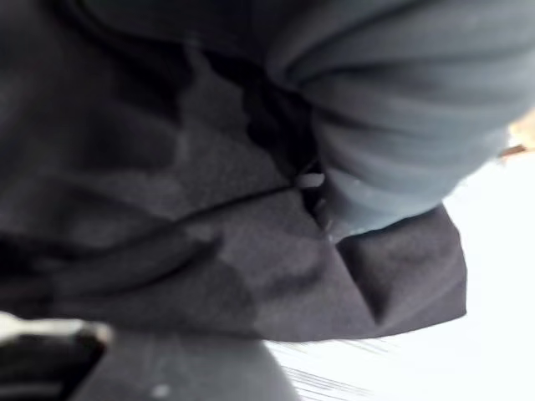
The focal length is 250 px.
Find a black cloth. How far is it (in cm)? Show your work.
Pixel: (151, 219)
Opposite edges: (223, 333), (237, 61)
Size in pixels = √((237 − 223)² + (333 − 61)²) = 272 px
Actual size ≈ 11.6 cm
Depth = focal length × actual size ÷ size in pixels = 250 × 11.6 ÷ 272 = 10.7 cm
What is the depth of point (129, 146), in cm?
9.9
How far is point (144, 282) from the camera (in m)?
0.10
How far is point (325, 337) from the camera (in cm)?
11.1
